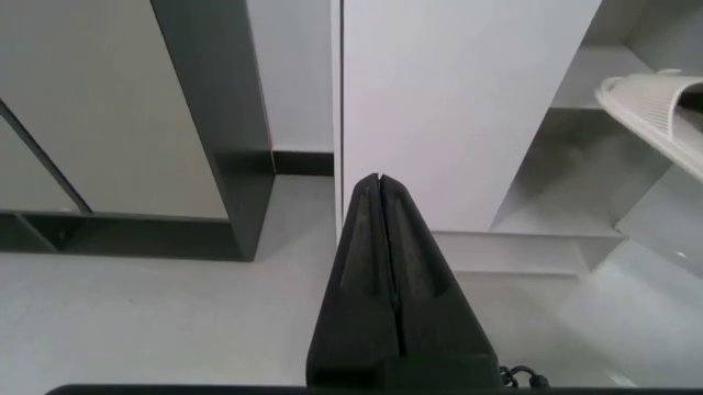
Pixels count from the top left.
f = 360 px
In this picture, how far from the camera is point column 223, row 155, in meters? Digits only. 0.493
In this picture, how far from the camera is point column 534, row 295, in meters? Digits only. 0.613
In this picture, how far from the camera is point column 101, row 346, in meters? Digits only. 0.547
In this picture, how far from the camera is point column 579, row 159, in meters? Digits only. 0.640
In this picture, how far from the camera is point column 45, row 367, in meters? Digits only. 0.527
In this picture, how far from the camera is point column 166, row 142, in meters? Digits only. 0.441
